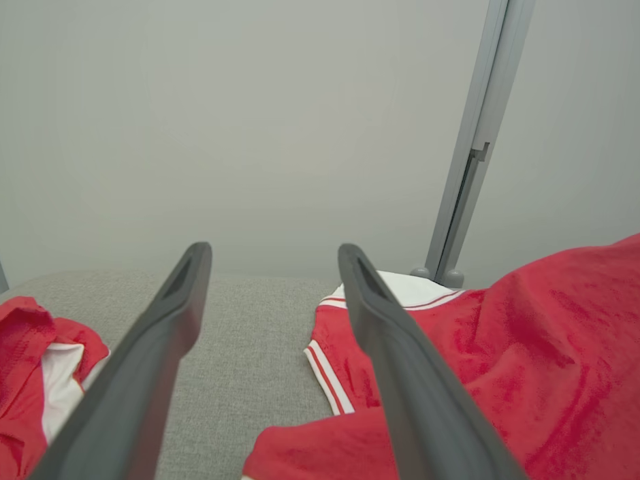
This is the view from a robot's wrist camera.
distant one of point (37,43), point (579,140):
point (579,140)
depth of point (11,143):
569 millimeters
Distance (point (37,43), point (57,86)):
73 millimeters
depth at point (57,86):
534 millimeters
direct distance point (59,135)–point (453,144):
731 millimeters
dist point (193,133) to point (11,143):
365 millimeters
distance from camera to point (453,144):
620 millimeters
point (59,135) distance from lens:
570 millimeters
